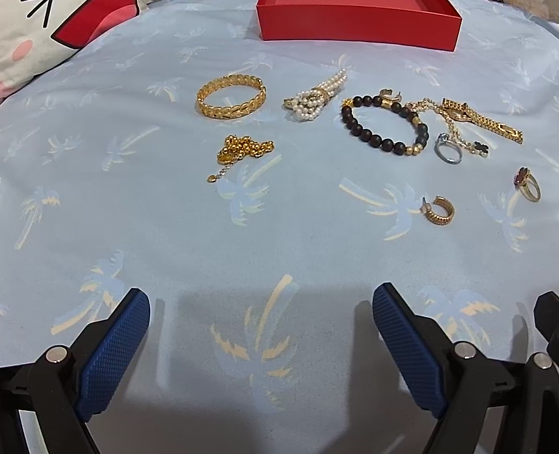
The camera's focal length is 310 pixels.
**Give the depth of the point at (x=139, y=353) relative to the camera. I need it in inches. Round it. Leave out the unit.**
5

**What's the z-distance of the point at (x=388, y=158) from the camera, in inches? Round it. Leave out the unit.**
7

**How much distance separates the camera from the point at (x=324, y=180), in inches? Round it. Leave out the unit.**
7

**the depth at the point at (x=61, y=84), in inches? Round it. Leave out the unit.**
12

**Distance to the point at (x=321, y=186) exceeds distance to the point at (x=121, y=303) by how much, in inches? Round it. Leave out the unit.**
3

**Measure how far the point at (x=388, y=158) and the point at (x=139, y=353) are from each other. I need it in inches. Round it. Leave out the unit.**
7

